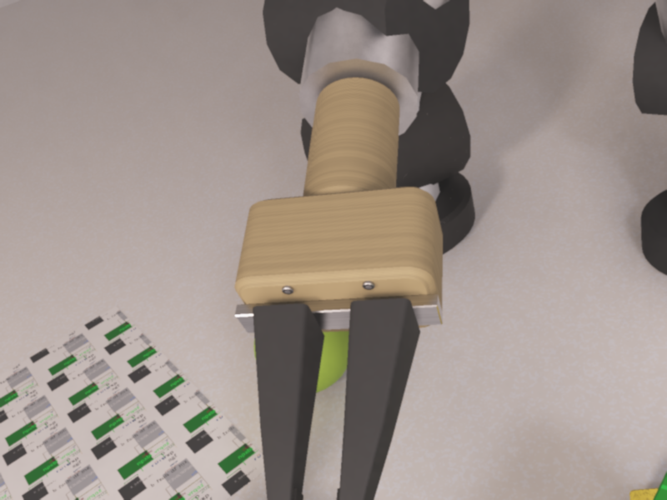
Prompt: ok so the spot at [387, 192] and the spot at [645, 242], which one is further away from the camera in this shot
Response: The spot at [645, 242].

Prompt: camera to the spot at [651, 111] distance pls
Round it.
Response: Approx. 53 centimeters.

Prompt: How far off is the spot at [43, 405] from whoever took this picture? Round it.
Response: Approx. 64 centimeters.

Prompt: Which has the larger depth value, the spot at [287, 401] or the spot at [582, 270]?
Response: The spot at [582, 270].

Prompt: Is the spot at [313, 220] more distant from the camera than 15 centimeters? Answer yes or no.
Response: Yes.

